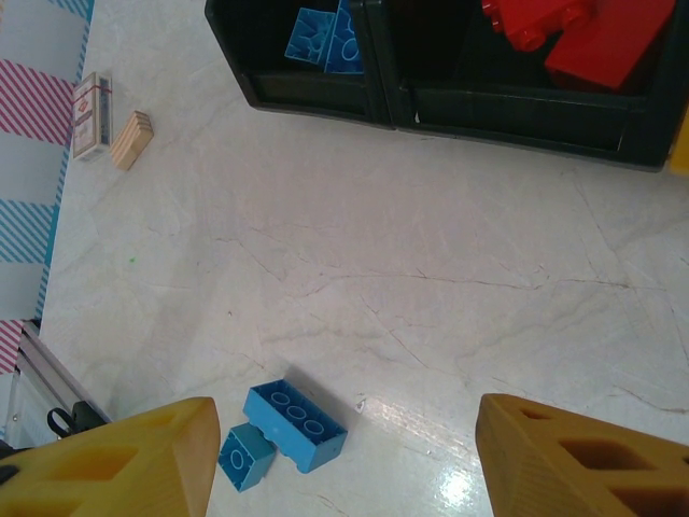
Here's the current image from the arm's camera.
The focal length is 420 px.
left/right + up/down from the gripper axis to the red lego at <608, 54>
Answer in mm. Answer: right by 102 mm, up by 72 mm
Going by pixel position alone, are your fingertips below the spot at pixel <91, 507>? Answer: no
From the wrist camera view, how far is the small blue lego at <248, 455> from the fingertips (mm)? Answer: roughly 230 mm
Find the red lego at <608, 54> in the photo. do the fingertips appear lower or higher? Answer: lower
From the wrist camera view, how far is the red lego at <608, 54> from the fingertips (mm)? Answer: roughly 168 mm
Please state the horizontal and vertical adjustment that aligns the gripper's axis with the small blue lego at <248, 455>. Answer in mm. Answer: left by 65 mm, down by 177 mm
